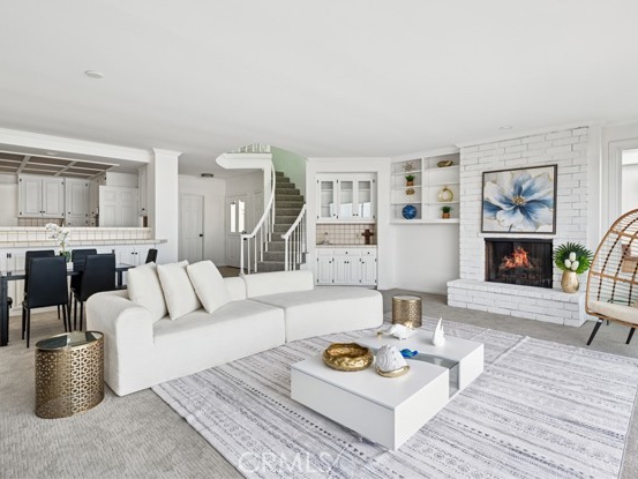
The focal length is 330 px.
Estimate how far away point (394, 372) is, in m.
2.21
